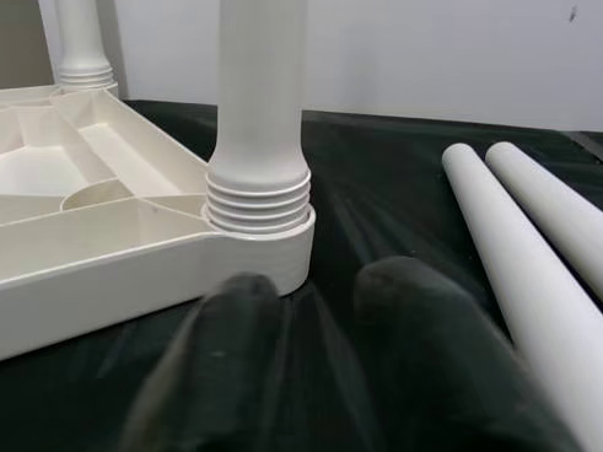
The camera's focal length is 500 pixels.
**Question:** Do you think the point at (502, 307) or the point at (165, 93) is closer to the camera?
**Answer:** The point at (502, 307).

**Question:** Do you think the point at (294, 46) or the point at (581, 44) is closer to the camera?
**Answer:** The point at (294, 46).

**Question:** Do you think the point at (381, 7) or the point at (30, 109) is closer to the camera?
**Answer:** The point at (30, 109).

